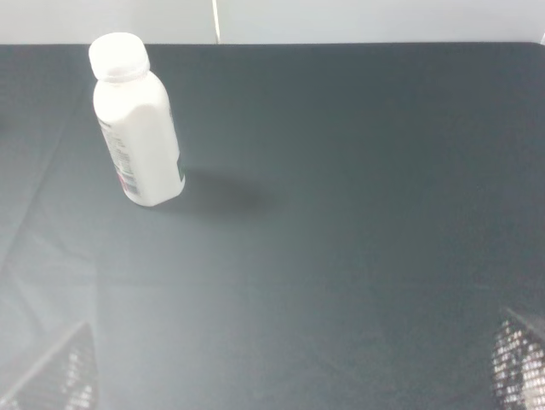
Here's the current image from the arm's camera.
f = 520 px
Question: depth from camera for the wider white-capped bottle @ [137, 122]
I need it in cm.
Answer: 41 cm

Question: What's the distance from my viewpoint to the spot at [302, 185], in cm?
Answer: 50 cm

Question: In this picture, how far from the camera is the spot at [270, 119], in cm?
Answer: 57 cm

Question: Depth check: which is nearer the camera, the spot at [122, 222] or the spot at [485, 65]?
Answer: the spot at [122, 222]

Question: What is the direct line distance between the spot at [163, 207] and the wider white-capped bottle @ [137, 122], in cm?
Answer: 10 cm

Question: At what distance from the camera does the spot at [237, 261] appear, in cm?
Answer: 44 cm

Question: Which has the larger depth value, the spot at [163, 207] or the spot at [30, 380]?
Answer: the spot at [163, 207]

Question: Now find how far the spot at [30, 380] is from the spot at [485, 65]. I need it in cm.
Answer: 66 cm

